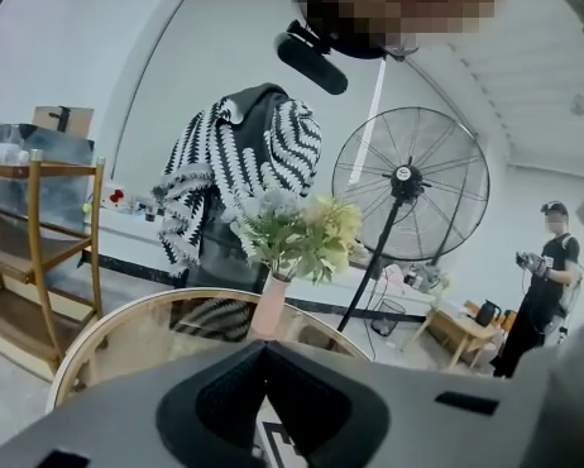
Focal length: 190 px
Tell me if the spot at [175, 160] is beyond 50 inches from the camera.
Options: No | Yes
No
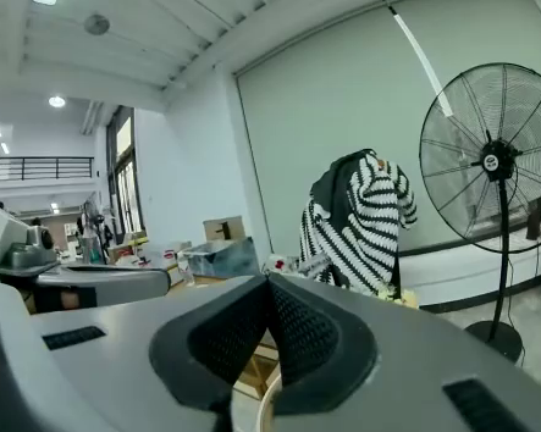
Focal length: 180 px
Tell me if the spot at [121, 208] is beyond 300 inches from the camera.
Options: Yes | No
No
